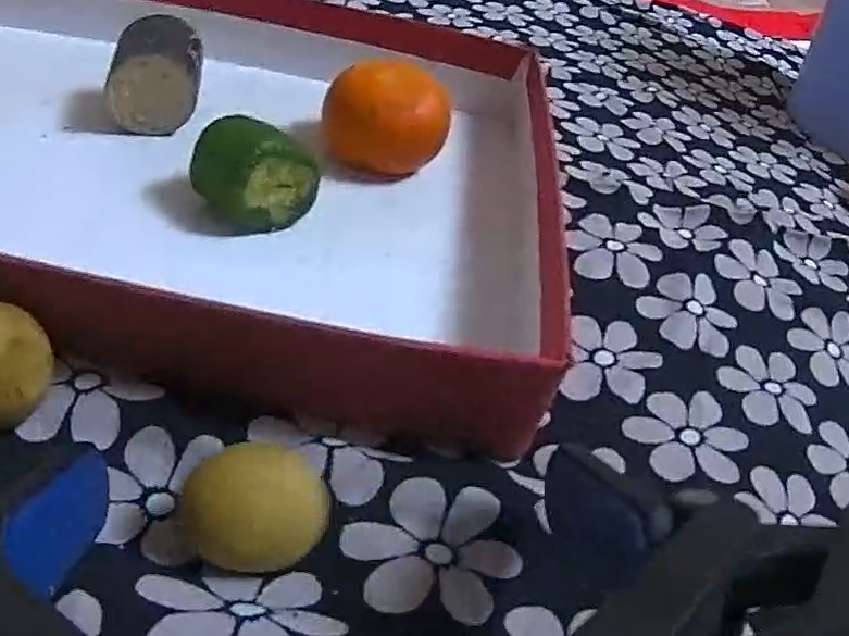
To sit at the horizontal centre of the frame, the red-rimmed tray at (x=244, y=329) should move right.
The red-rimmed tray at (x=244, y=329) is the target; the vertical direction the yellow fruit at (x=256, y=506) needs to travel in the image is up.
